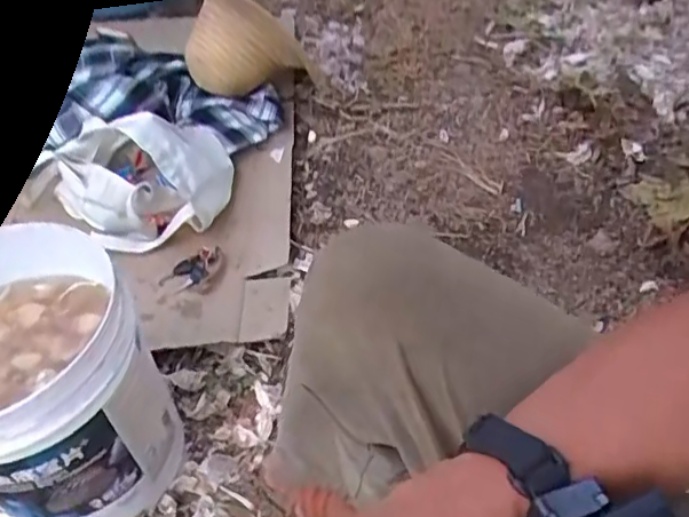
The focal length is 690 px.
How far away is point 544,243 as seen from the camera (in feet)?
3.986

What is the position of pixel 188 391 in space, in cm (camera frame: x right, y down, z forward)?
(-22.4, 19.2, 98.9)

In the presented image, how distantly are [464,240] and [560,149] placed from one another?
1.188ft

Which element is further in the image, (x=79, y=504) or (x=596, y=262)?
(x=596, y=262)

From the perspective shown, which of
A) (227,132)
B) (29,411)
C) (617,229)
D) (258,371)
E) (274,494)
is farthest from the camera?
(227,132)

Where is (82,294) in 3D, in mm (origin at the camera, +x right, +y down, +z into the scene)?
(-319, 44, 839)

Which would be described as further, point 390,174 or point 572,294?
point 390,174

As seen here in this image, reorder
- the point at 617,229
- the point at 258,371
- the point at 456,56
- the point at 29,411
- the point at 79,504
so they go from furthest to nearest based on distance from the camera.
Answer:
the point at 456,56
the point at 617,229
the point at 258,371
the point at 79,504
the point at 29,411

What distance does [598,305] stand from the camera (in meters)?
1.096

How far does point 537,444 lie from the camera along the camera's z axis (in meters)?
0.327

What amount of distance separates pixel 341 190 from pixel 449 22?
0.635m

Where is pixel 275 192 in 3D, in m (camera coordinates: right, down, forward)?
(-0.127, -0.121, 1.262)

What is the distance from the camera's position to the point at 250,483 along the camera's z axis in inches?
35.42

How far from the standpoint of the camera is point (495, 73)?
163.4 cm

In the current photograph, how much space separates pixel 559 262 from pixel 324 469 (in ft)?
2.071

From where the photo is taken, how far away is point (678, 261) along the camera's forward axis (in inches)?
47.01

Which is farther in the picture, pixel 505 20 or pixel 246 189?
pixel 505 20

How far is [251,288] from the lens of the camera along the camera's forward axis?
3.781 ft

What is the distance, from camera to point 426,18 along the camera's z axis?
1689 millimetres

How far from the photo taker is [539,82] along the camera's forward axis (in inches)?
63.45

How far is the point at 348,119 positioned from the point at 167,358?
0.702 metres

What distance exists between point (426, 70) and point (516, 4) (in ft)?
1.057

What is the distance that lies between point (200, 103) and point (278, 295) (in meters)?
0.497
